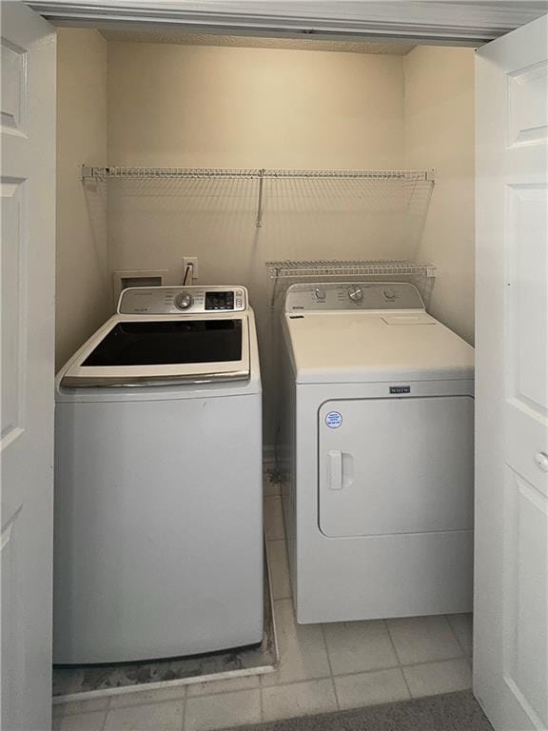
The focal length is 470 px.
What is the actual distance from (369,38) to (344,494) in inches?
50.7

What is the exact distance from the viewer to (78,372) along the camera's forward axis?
1.46 metres

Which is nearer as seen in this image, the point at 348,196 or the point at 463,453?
the point at 463,453

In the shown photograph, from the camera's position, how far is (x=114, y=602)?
1.51m

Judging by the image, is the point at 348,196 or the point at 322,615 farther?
the point at 348,196

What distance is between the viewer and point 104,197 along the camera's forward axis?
2.49 meters

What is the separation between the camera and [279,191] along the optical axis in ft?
8.72

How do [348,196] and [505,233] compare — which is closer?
[505,233]

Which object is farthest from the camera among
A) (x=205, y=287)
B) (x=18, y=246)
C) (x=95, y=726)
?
(x=205, y=287)

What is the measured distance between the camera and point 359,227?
274 centimetres

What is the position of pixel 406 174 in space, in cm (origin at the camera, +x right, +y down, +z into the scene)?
(70, -100, 249)

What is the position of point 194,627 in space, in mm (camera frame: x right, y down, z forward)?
(-261, 861, 1561)

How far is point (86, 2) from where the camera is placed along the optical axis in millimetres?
1014

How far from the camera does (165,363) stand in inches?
61.6

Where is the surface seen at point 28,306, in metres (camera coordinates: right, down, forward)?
(-0.55, -0.13, 1.07)

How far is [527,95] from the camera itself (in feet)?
3.46

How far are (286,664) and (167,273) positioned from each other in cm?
196

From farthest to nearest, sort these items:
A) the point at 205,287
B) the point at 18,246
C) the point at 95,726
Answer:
the point at 205,287, the point at 95,726, the point at 18,246

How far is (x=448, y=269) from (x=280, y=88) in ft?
4.48

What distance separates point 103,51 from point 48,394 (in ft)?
6.81

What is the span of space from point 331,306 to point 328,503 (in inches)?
45.3

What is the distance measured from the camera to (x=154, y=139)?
2.54m

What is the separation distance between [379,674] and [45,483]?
3.98 ft
